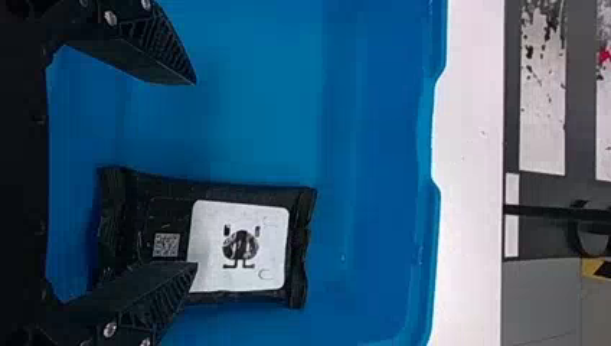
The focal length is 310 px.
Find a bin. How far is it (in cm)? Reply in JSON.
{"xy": [304, 111], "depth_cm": 25.9}
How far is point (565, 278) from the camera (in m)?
1.646
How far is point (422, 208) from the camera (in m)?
0.220
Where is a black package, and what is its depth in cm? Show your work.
Pixel: (232, 227)
Endpoints: (99, 229), (305, 251)
Size in the image = √((305 - 99)² + (251 - 229)²) = 207 px
True size ≈ 13.1 cm
Distance from the camera = focal length · true size / size in the image = 310 · 13.1 / 207 = 19.6 cm
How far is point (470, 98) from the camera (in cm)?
34.4
